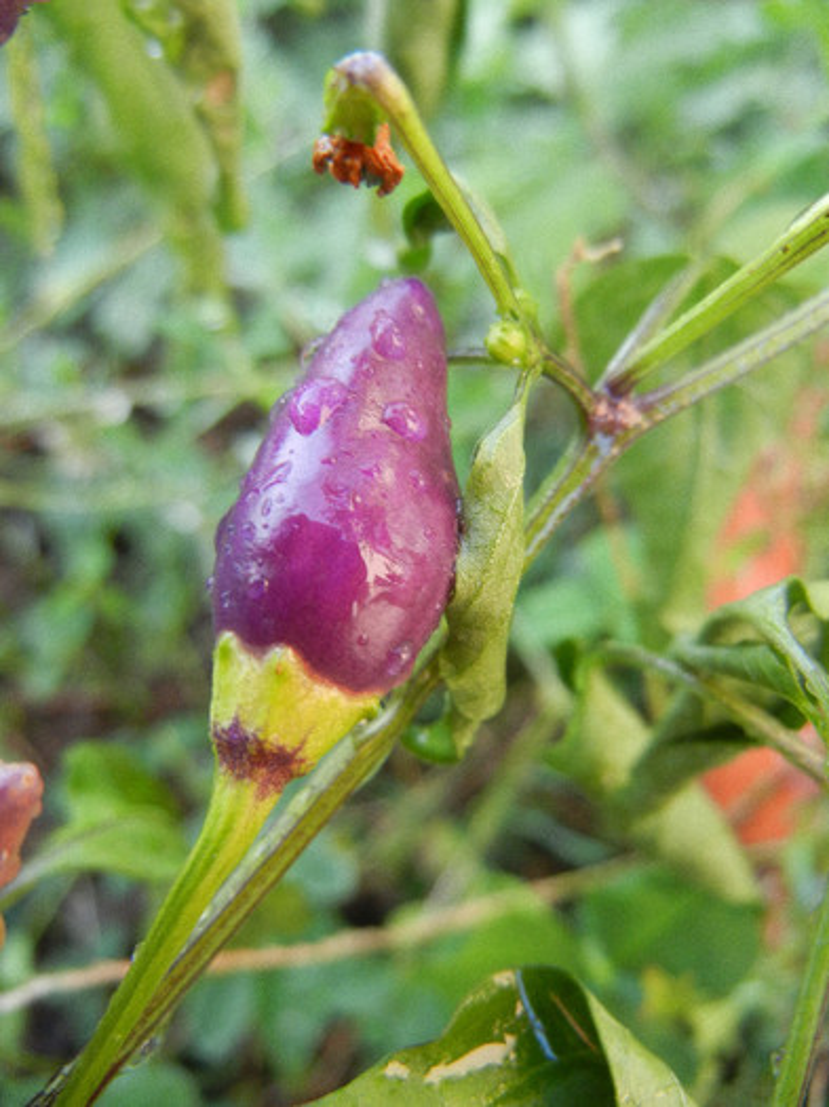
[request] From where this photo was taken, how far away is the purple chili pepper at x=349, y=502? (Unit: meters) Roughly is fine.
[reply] 0.09 meters
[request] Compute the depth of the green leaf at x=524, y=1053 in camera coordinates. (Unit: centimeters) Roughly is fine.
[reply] 11 centimeters
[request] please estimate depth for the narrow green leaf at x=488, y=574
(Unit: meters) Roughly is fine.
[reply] 0.09 meters
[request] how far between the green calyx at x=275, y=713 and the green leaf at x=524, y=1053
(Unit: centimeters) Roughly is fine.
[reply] 3 centimeters
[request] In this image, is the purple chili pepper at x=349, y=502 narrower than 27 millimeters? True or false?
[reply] true
